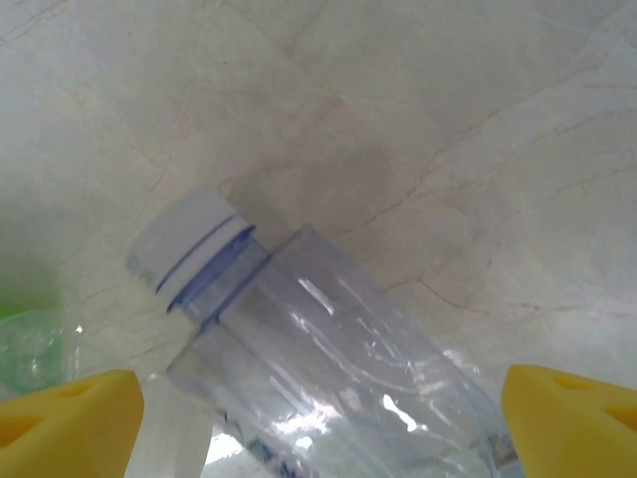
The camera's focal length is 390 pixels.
Right now, the green bottle at (25, 349) is 5 in from the gripper tips.
